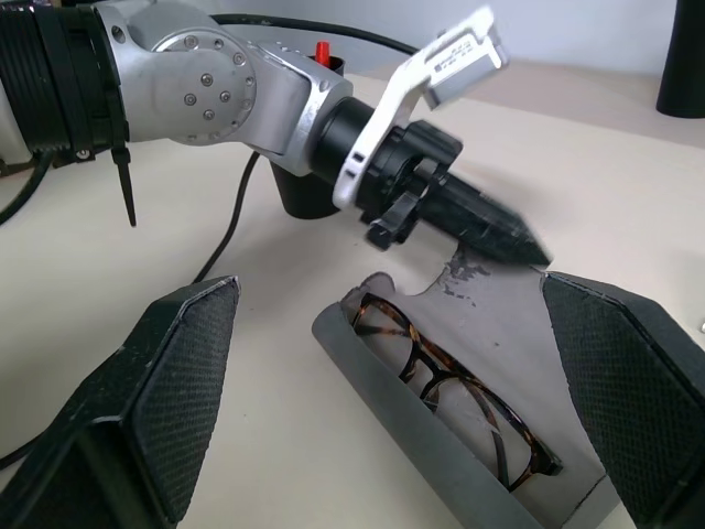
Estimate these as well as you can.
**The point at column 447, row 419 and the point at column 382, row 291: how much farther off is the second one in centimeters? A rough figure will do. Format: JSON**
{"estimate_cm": 7}

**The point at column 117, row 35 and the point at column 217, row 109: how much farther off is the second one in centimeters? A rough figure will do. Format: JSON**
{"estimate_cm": 3}

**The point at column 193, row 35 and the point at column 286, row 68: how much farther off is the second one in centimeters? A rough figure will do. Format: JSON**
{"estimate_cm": 3}

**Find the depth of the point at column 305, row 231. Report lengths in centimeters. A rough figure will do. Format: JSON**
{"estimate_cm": 35}

